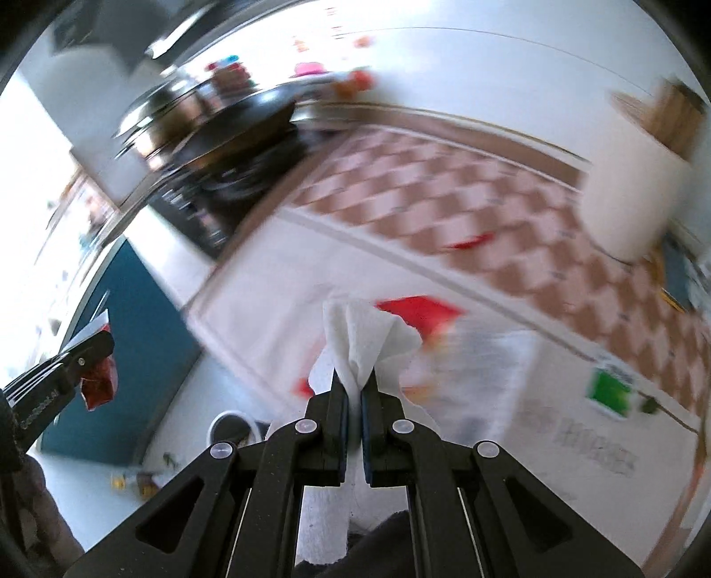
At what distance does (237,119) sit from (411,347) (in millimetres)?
647

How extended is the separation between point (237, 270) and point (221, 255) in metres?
0.052

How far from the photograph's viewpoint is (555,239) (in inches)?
12.20

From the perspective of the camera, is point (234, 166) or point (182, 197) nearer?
point (234, 166)

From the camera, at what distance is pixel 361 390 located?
0.336 ft

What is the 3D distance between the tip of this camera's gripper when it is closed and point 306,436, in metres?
0.059

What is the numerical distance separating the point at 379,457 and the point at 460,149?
51.1 centimetres

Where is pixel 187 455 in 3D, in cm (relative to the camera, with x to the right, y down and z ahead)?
(-88.0, 82.0, 108.4)

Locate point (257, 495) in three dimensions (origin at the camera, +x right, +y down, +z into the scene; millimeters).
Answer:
(-22, 43, 47)

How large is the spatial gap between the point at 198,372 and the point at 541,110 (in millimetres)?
1655

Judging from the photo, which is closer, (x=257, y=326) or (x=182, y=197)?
(x=257, y=326)

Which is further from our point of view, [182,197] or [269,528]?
[182,197]

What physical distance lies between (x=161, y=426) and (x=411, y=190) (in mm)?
1715

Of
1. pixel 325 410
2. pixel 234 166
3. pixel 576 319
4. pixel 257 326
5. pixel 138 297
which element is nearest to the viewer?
pixel 325 410

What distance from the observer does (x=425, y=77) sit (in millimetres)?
356

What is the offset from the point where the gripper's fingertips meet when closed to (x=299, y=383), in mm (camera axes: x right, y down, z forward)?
(-65, 60, 176)

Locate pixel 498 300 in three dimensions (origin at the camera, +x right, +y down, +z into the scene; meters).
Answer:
(0.170, 0.001, 0.297)

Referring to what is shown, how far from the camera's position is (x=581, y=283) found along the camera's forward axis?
27.0cm

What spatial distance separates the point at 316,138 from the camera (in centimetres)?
53.8

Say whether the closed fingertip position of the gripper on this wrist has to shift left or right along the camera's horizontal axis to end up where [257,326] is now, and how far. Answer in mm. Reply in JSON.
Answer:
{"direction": "left", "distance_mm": 132}

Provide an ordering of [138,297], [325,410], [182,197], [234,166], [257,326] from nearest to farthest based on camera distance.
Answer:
[325,410] < [257,326] < [234,166] < [182,197] < [138,297]

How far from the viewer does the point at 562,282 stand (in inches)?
11.07

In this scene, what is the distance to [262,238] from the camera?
431 millimetres

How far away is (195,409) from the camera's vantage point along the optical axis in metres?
1.191

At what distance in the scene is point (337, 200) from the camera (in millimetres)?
432

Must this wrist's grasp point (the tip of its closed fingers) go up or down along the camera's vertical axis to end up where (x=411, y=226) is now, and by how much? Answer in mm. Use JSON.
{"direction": "up", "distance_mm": 140}

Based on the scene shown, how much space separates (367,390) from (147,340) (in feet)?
4.199
